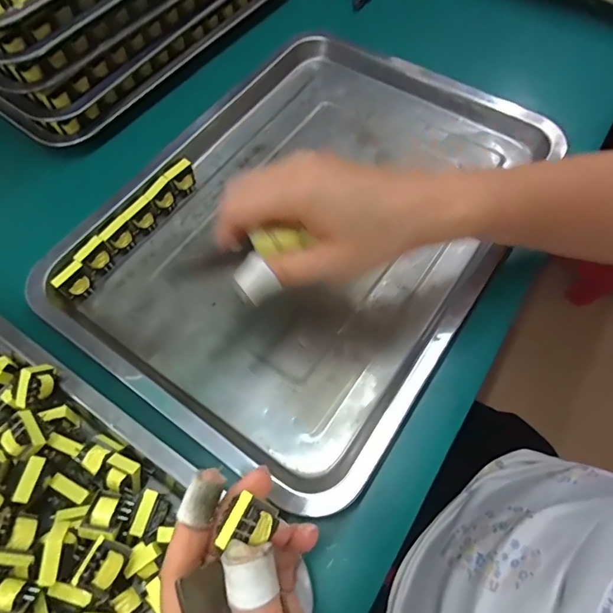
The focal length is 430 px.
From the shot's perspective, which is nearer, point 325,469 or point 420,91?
point 325,469

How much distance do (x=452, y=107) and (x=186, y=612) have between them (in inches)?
17.32

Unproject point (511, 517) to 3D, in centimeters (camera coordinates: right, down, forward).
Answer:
(16.5, 17.0, 35.1)

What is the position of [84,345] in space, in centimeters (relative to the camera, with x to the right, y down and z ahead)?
(-15.4, 2.7, 30.0)

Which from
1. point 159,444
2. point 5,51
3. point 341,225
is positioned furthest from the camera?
point 5,51

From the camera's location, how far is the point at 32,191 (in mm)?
641

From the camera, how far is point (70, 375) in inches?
11.34

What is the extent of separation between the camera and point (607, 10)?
18.48 inches

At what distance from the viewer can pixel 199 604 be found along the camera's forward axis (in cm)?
18.3

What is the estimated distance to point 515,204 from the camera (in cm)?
24.6

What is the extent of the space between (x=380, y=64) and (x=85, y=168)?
0.461 meters

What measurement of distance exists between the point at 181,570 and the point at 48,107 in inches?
15.54

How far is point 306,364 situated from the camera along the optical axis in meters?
0.311

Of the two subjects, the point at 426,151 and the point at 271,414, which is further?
the point at 426,151

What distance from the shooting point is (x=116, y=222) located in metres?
0.343

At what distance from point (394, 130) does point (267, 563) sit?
1.238 ft

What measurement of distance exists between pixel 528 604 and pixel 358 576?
136mm

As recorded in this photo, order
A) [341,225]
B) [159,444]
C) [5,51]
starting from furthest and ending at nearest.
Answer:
1. [5,51]
2. [159,444]
3. [341,225]

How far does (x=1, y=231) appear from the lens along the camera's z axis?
0.639 meters

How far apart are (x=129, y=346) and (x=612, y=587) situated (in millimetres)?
329

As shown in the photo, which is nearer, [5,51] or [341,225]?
[341,225]

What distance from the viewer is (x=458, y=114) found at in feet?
1.368

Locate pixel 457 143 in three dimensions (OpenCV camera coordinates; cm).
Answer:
(14.1, -15.1, 40.4)
